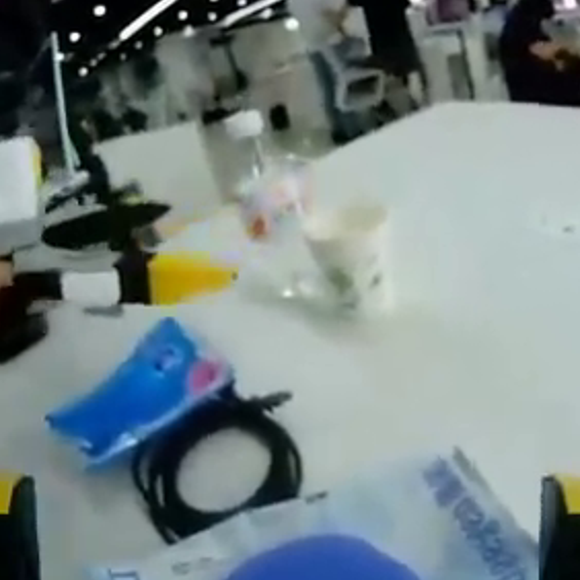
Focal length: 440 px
To hide the blue pouch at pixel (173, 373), which half of the photo should you cover, the right or left?
Answer:
left
Counting sideways only, which of the paper cup or the blue pouch sits farther from the right side of the frame?
Answer:
the blue pouch
